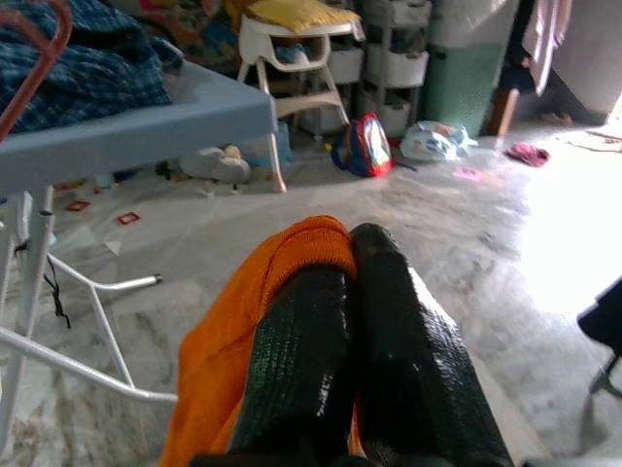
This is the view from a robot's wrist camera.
[request] Please report the distance between the lens and point <328, 221>. Give it in centimeters. Reply in plain English.
[reply] Measured from the camera, point <328, 221> is 8.2 centimetres away.
[request] Compared to point <347, 267>, how much farther from the lens is point <126, 97>? Give it in centimeters. Reply in plain English.
[reply] Relative to point <347, 267>, point <126, 97> is further back by 36.7 centimetres.
[request] what is distance of point <29, 177> to the camera
Give it in centimeters. Reply in plain English.
[reply] The camera sees point <29, 177> at a depth of 37.4 centimetres.
